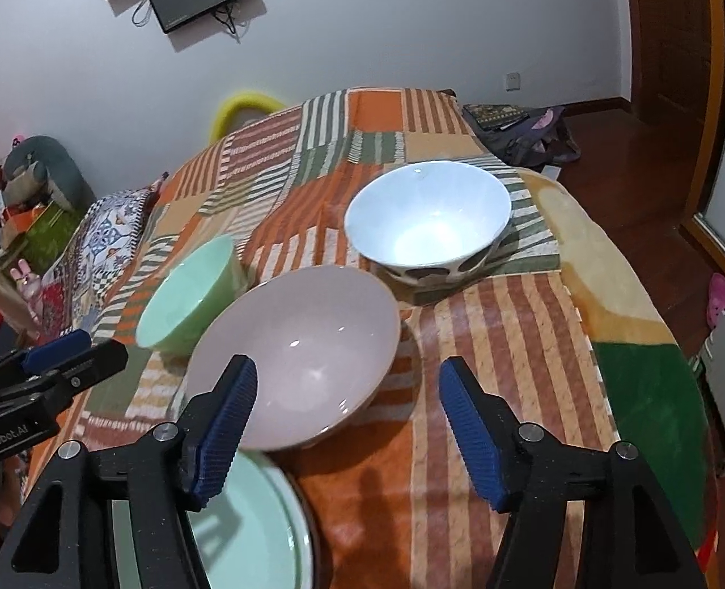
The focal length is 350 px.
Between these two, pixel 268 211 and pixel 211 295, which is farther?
pixel 268 211

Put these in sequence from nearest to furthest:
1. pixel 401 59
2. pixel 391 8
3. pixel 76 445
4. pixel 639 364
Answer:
pixel 76 445
pixel 639 364
pixel 391 8
pixel 401 59

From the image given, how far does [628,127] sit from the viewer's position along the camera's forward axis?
4.463 feet

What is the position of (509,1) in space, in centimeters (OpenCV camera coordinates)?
(70.3, -132.1, 107.6)

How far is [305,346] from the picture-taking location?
0.900 ft

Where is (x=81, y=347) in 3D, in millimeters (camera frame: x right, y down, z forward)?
(-196, 40, 186)

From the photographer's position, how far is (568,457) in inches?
2.67

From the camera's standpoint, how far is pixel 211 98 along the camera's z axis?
4.038 ft

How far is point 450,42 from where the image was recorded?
4.017 feet

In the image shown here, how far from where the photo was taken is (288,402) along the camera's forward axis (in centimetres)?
25.3

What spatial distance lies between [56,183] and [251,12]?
1167 millimetres

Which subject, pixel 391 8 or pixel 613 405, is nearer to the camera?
pixel 613 405

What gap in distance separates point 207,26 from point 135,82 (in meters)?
0.405

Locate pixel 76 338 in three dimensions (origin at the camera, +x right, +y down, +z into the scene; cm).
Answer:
(-20.0, 3.4, 18.4)

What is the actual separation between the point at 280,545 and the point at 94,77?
1.775 meters

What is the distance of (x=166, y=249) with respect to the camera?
0.538 m

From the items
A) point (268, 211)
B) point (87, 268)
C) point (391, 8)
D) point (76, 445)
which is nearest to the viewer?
point (76, 445)

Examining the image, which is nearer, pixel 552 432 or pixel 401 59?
pixel 552 432

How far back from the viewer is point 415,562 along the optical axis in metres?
0.152

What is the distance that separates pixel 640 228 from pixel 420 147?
1.026 m

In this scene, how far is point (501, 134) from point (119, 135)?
169.9 centimetres

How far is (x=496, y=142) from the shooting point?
126.0 cm

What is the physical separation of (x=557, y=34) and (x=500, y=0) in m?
0.384
